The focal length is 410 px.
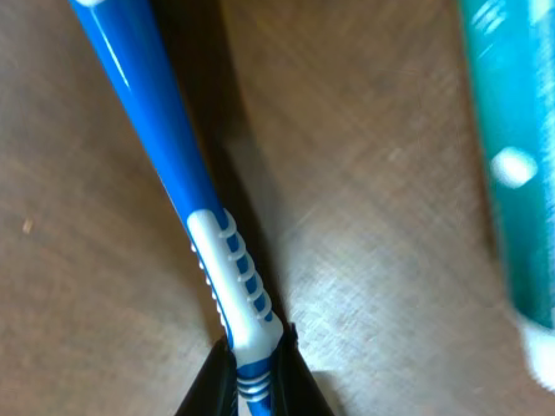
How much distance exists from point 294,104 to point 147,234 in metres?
0.038

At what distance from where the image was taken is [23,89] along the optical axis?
0.063 m

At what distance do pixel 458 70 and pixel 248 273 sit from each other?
0.052m

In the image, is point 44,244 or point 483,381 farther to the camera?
point 483,381

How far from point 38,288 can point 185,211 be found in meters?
0.040

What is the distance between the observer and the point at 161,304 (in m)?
0.087

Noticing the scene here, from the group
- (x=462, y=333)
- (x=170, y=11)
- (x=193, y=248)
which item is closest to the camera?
(x=170, y=11)

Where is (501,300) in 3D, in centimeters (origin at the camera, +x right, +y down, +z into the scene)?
(5.3, 2.2, 9.7)

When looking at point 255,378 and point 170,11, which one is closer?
point 170,11

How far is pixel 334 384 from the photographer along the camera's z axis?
106 mm

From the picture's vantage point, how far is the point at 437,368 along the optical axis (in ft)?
0.351

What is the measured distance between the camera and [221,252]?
0.074m

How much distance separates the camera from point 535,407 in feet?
0.394

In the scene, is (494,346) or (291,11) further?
(494,346)

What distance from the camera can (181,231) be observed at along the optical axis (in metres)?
0.079

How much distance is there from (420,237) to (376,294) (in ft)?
0.055

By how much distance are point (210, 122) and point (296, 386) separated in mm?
47

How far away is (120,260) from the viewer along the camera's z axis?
81 mm

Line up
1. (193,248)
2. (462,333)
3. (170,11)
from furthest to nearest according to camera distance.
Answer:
(462,333) > (193,248) > (170,11)

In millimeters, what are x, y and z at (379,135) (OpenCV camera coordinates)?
(18, -13, 73)

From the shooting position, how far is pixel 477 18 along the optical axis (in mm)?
55

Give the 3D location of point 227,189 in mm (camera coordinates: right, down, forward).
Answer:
(-9, -3, 75)

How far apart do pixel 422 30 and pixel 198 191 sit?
0.044 metres
